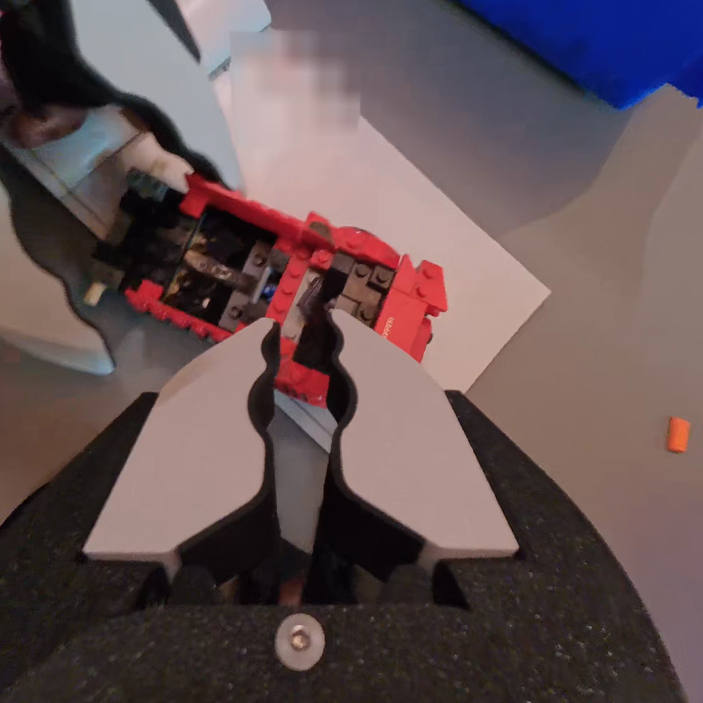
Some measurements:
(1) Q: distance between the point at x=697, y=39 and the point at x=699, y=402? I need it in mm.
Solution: 162 mm
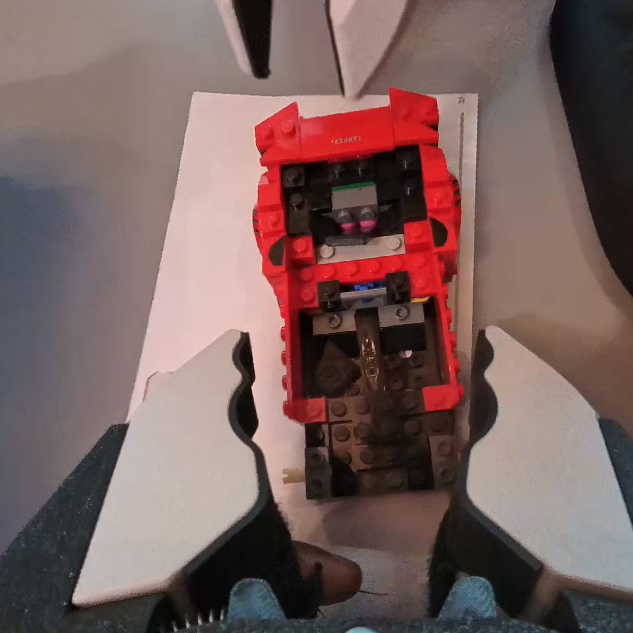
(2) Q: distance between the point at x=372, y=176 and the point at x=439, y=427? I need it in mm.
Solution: 91 mm
